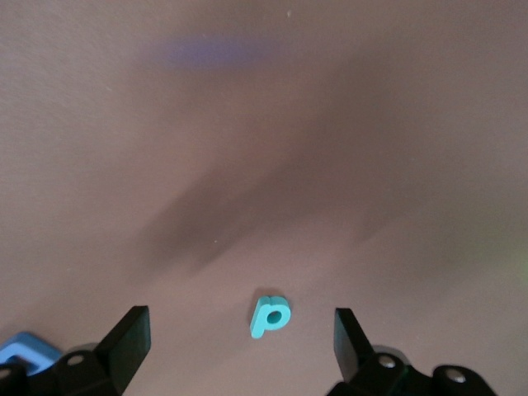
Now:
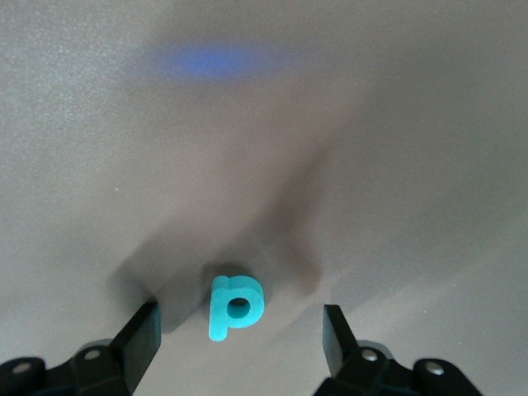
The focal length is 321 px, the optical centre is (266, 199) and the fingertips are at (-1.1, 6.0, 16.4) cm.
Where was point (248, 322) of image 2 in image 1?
[278, 326]
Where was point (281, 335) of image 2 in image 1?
[302, 335]
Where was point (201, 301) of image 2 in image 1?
[248, 311]
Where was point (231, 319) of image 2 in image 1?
[267, 324]
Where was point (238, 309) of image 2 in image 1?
[273, 318]
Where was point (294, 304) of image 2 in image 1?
[313, 312]
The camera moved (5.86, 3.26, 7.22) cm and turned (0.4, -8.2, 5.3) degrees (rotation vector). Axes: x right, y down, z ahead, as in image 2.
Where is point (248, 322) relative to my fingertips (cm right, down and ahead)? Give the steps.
Same point in image 1: (278, 326)
Lens distortion: small
Without the rotation = (278, 326) rotated by (-0.4, 8.2, -5.3) degrees = (337, 327)
Parallax in x = 337 - 248 = 89 px
Pixels from centre = 337 - 266 = 71 px
Depth = (focal length * move right - pixels from centre * move ahead) / parallax = (321 * 5.86 - 71 * 7.22) / 89 = (1881.06 - 512.62) / 89 = 1368.44 / 89 = 15.4 cm
Right of the camera = (x - centre x) * depth / focal length = (248 - 266) * 15.4 / 321 = -0.9 cm
Down from the camera = (y - centre y) * depth / focal length = (322 - 199) * 15.4 / 321 = 5.9 cm
Offset = (right, down, depth) - fingertips = (-0.9, 5.9, 15.4) - (-1.1, 6.0, 16.4) = (0.2, -0.1, -1.0) cm
Between the fingers? yes
